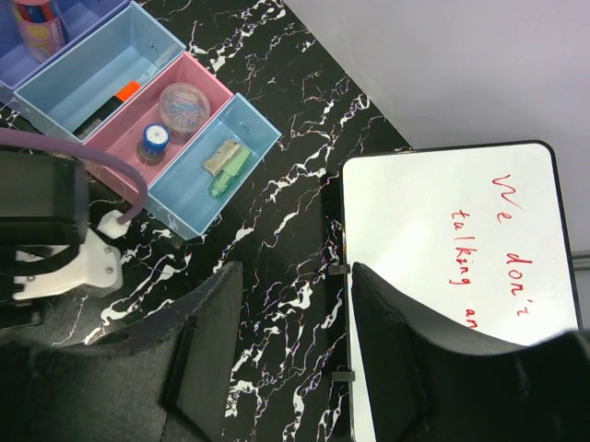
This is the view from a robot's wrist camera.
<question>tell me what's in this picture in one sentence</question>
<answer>a black gripper over a dark marbled surface, with a row of small colored bins on one side and a white board with red handwriting on the other.</answer>
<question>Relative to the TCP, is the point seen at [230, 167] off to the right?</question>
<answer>no</answer>
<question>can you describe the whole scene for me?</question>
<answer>the camera looks down at a black surface with white veins, with two dark gripper fingers at the bottom. at the top left are blue, pink and purple bins holding a few small items, with some black and white equipment and a purple cable nearby. on the right is a white board with red handwriting, next to a plain pale surface.</answer>
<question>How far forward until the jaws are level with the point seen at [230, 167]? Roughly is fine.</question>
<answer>In the pointing direction, the distance still to close between the jaws and the point seen at [230, 167] is 11 inches.</answer>
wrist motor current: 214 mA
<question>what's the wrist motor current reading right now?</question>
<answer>the wrist motor current is 214 mA.</answer>
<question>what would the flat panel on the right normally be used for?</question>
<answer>writing notes on</answer>
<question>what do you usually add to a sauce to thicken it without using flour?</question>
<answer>a cornstarch slurry</answer>
